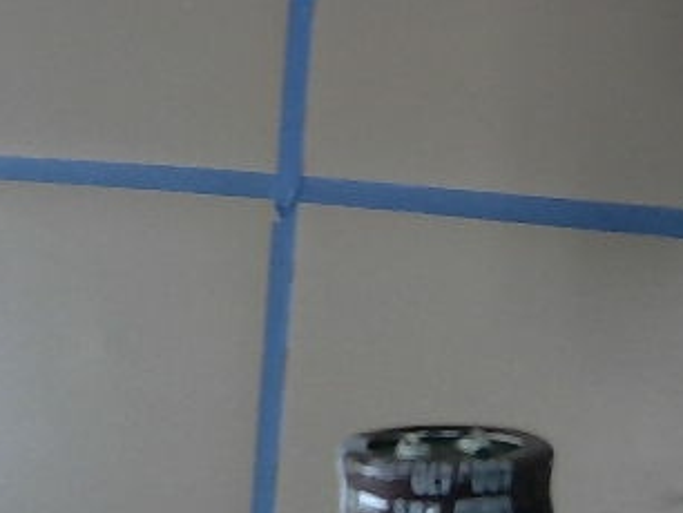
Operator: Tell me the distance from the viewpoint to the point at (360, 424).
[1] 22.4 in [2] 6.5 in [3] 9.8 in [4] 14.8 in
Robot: 4
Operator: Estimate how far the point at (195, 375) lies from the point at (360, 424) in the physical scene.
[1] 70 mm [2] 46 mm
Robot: 1
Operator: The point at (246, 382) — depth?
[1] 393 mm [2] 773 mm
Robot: 1
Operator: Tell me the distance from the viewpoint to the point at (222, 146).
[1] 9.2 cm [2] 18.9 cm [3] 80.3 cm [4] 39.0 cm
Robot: 4
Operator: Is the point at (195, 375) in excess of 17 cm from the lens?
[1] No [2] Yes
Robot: 2
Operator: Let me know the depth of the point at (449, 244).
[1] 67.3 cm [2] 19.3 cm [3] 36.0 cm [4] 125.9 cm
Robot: 3
